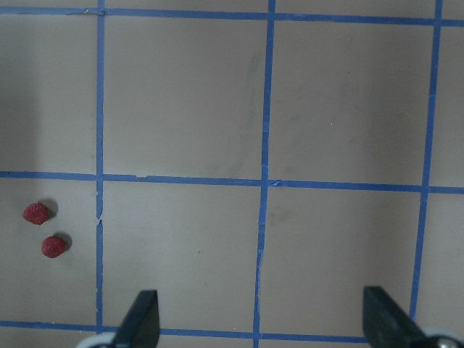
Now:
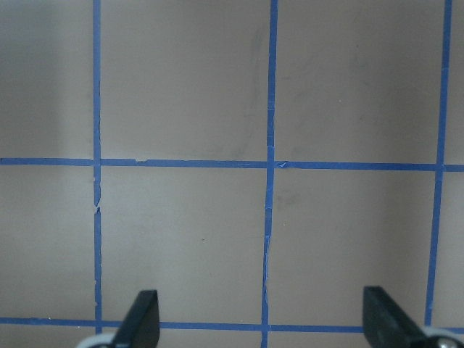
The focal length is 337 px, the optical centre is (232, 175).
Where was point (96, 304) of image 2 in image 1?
[97, 310]
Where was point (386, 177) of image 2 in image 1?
[373, 197]
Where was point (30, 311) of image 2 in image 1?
[34, 316]
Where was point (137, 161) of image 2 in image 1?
[137, 177]
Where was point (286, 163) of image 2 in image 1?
[279, 182]
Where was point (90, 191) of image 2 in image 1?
[93, 205]
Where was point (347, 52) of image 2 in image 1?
[339, 78]
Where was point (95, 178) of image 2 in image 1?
[97, 192]
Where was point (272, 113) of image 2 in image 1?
[267, 134]
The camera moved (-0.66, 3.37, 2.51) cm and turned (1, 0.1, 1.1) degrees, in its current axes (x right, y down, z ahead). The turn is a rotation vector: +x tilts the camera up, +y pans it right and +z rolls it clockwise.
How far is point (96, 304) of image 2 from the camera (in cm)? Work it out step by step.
Match in image 1: (97, 310)
Lens distortion: small
Corrected for the turn = (97, 310) rotated by (-1, -0.1, -1.1) degrees = (98, 320)
Disparity in y = 320 - 304 = 16 px
Pixels from centre = 320 - 175 = 145 px
Depth = (focal length × move down - pixels from centre × move ahead) / disparity = (337 × 3.37 - 145 × 2.51) / 16 = (1135.69 - 363.95) / 16 = 771.74 / 16 = 48.2 cm
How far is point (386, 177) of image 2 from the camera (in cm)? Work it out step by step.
Match in image 1: (373, 197)
Lens distortion: small
Corrected for the turn = (373, 197) rotated by (-1, -0.1, -1.1) degrees = (373, 200)
Disparity in y = 200 - 177 = 23 px
Pixels from centre = 200 - 175 = 25 px
Depth = (focal length × move down - pixels from centre × move ahead) / disparity = (337 × 3.37 - 25 × 2.51) / 23 = (1135.69 - 62.75) / 23 = 1072.94 / 23 = 46.6 cm
